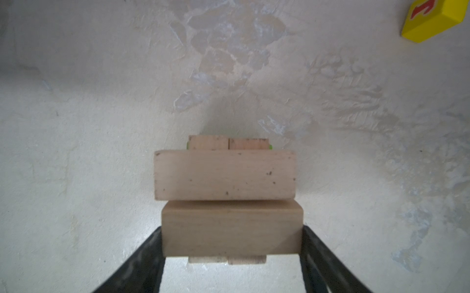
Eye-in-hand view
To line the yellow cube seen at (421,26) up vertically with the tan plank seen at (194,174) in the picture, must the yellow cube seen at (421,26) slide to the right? No.
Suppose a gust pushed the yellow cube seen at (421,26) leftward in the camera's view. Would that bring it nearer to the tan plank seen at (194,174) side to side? Yes.
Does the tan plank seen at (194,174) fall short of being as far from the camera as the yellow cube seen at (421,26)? Yes.
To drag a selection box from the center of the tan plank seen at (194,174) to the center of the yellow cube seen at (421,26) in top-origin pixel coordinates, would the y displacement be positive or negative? Negative.
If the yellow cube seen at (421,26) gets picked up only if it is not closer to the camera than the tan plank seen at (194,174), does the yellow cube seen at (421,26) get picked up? Yes.
